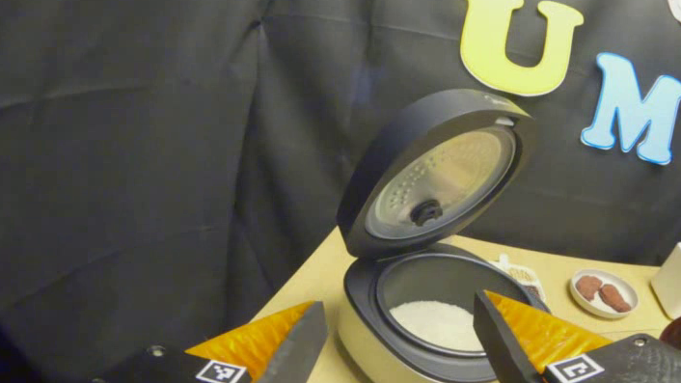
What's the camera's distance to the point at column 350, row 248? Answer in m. Depth: 0.361 metres.
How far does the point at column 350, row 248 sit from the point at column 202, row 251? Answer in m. Best guess: 0.596 metres.
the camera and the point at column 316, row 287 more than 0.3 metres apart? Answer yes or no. Yes
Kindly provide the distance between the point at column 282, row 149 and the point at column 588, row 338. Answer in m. It comes to 0.864 metres.
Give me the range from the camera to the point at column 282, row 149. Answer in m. The depth is 0.873 metres.
